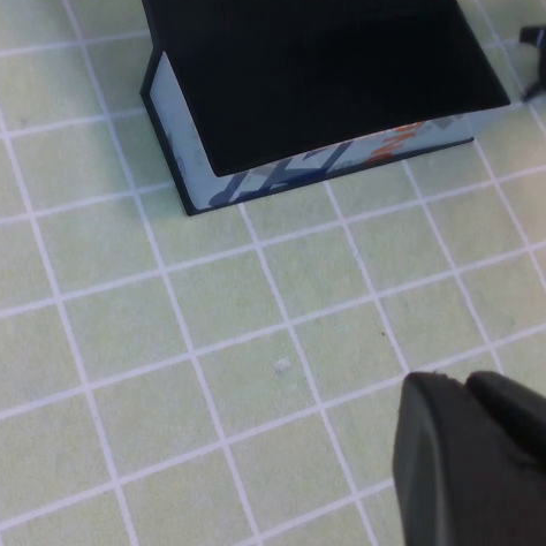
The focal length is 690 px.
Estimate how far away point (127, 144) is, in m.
0.333
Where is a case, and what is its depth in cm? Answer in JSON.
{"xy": [324, 74], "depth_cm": 32.1}
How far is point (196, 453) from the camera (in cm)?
29.2
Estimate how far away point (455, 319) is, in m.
0.342
